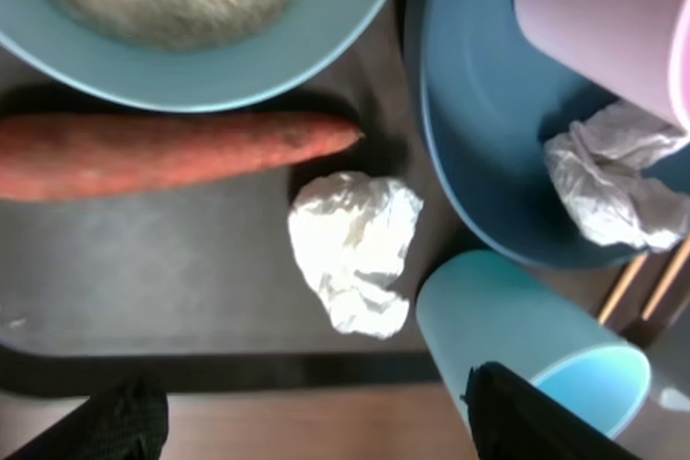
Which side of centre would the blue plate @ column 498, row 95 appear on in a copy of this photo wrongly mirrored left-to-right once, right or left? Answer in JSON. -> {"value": "left"}
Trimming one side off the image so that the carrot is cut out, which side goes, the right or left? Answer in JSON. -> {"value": "left"}
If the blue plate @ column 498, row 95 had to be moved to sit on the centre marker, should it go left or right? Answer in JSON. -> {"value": "left"}
